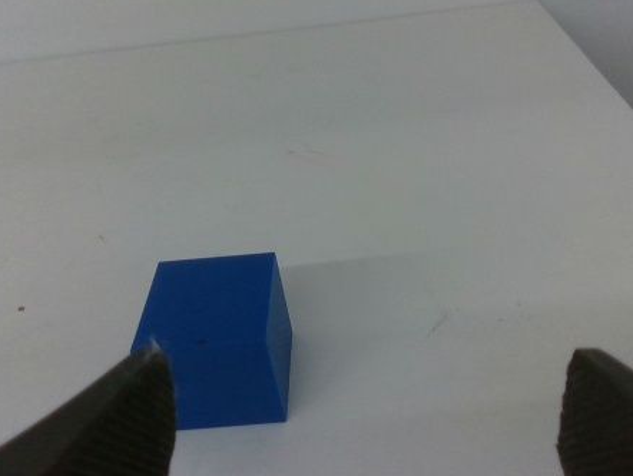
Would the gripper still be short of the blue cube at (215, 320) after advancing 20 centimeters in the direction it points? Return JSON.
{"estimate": false}
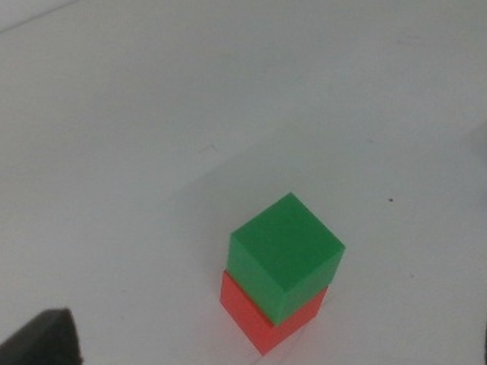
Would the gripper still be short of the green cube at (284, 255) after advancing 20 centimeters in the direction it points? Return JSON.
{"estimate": true}
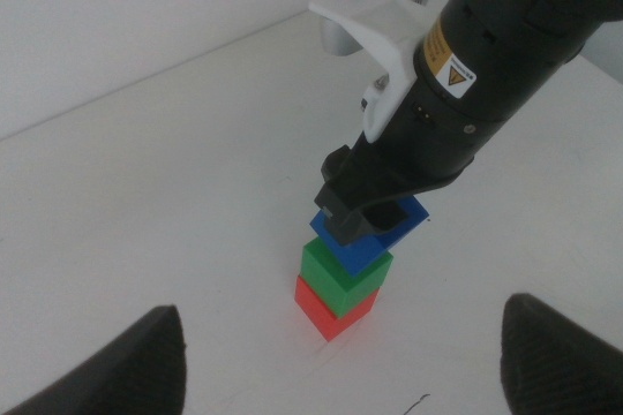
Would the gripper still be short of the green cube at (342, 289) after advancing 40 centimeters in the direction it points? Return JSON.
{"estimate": false}
